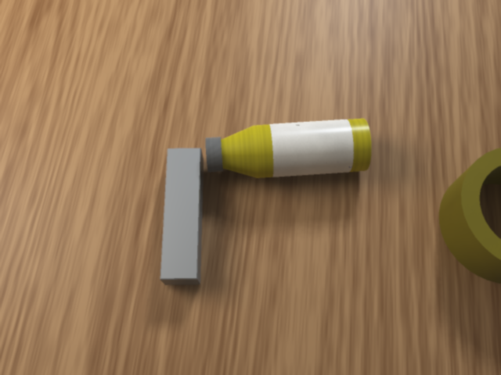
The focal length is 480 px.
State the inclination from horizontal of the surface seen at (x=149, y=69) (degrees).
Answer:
0
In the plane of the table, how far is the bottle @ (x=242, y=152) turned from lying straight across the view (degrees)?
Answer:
4
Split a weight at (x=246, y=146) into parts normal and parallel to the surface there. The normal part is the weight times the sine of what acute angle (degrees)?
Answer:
67
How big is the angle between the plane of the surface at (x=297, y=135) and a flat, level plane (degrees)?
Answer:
4
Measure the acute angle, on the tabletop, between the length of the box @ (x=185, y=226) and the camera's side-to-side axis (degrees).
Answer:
89
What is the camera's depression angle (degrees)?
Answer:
69
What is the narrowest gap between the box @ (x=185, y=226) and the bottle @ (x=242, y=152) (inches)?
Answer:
0.2
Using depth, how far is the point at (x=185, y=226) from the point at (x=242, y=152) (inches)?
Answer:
3.0
